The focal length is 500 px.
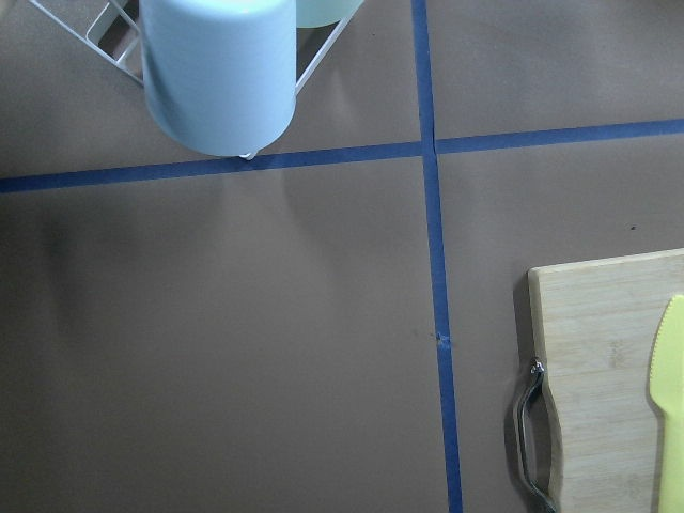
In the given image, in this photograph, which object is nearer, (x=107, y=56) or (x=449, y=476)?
(x=107, y=56)

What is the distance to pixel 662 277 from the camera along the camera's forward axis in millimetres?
330

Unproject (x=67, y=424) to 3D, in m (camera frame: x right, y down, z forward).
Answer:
(-0.192, 0.116, 0.347)

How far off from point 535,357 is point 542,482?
92 mm

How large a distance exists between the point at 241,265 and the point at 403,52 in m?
0.182

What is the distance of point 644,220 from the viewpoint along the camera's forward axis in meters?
0.342

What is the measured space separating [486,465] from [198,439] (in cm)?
20.4

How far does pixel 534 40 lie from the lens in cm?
33.5

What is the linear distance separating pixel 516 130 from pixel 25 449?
407 millimetres

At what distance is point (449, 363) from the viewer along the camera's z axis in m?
0.348

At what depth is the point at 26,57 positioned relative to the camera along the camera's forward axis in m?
0.334

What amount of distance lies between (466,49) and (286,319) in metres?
0.220

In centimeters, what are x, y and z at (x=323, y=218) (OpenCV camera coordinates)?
(-1.3, -2.8, 34.1)

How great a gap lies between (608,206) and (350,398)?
0.222 m

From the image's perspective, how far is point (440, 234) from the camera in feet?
1.123

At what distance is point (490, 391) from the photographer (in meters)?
0.349

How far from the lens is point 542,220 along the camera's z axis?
0.342 m

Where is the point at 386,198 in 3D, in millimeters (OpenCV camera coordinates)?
(30, -42, 341)

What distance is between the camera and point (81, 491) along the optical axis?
1.148ft
